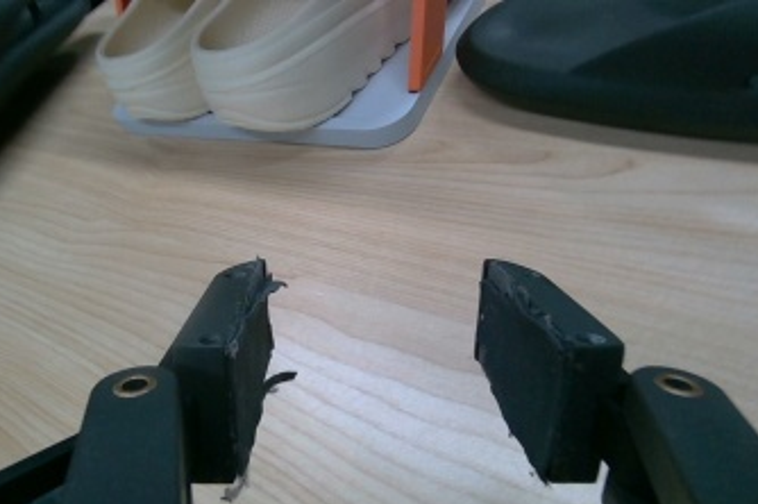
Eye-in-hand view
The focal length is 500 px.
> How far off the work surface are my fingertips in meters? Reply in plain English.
The tips are 0.075 metres up.
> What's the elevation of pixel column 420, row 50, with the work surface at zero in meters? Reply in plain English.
It's 0.030 metres up.
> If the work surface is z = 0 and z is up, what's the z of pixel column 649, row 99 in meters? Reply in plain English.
It's 0.019 metres up.
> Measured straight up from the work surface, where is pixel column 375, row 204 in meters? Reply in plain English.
It's 0.000 metres up.
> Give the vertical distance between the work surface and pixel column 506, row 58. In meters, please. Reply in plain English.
Its height is 0.026 metres.
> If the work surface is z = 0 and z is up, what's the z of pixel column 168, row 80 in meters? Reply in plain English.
It's 0.042 metres up.
